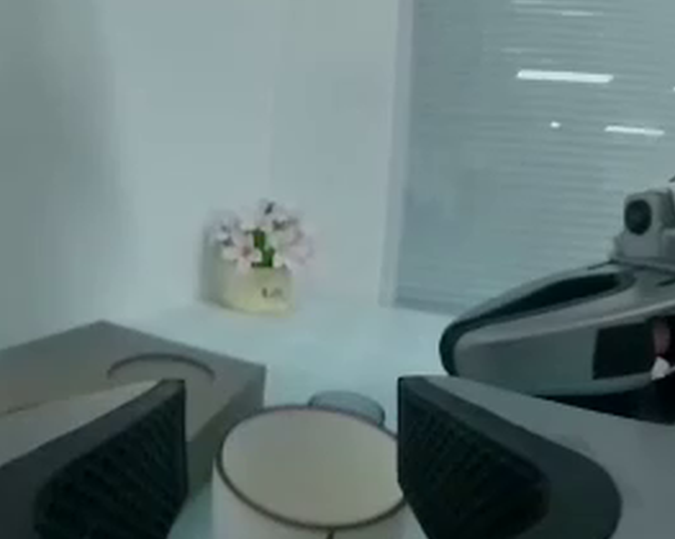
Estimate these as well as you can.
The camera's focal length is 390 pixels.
- Kindly provide the distance between pixel (535, 322) and pixel (576, 62). I need it in inches. Reply in plain English.
- That's roughly 31.0 inches.
- Kindly provide the distance between pixel (363, 80) and pixel (204, 522). I need it in inches. Reply in plain English.
- That's roughly 30.6 inches.
- Kindly provide the distance between pixel (183, 222) and pixel (29, 222). I need it in inches. Reply in plain English.
- That's roughly 10.3 inches.
- From this vantage point, how far off is pixel (576, 62)? I need it in inches. Reply in plain English.
- Looks like 26.0 inches.
